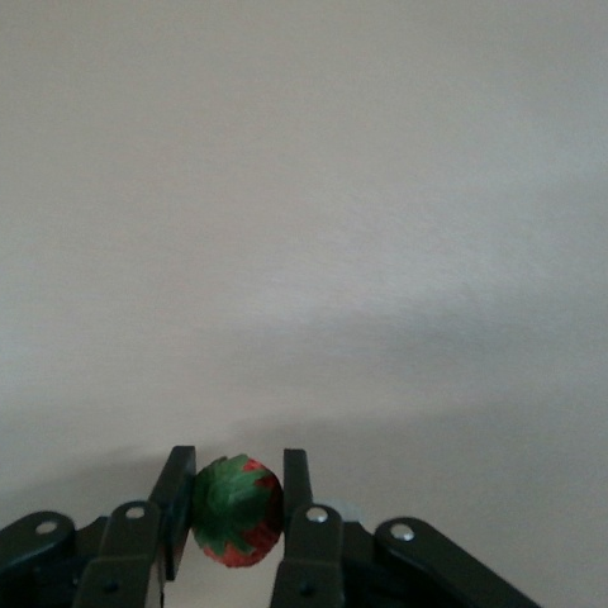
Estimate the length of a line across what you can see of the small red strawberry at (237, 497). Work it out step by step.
Physical size ≈ 3.1 cm
Edge pixels: (237, 456), (237, 568)
Apparent size = 568 - 456 = 112 px
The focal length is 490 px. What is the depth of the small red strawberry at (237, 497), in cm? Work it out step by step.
Distance from the camera = focal length · physical size / apparent size = 490 · 3.1 / 112 = 13.6 cm
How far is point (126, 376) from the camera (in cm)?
21.3
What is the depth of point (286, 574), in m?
0.089
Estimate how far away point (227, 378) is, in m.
0.221
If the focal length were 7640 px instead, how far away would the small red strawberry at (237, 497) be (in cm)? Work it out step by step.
Distance from the camera = focal length · physical size / apparent size = 7640 · 3.1 / 112 = 211.5 cm
